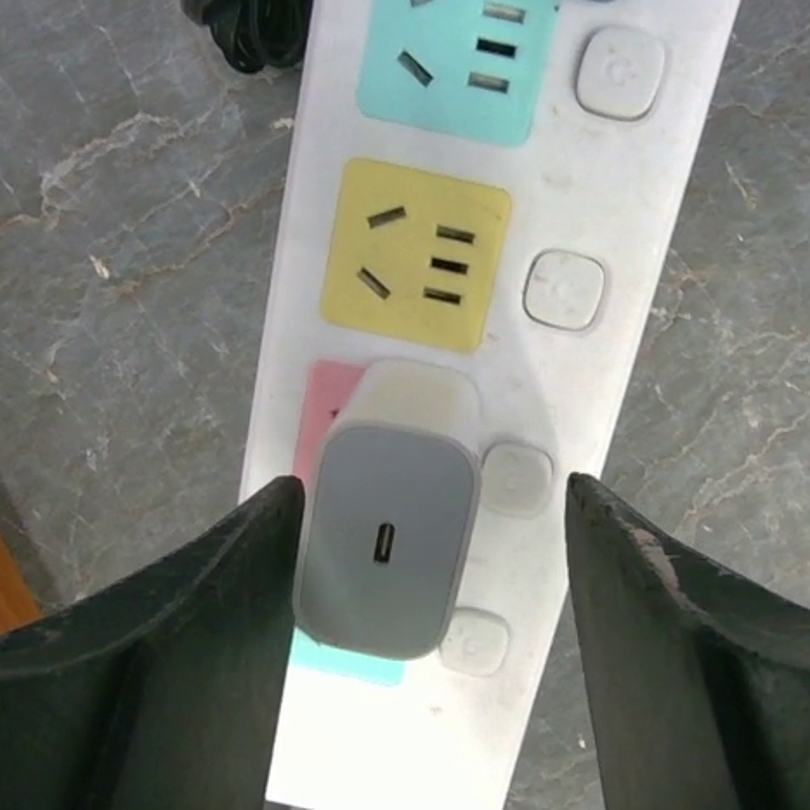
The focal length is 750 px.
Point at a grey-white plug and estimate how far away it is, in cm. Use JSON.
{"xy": [389, 536], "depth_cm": 12.1}
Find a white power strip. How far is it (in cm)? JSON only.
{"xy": [599, 186], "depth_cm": 14.4}
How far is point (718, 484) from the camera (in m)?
0.192
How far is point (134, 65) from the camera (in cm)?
17.3
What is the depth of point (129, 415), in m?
0.198
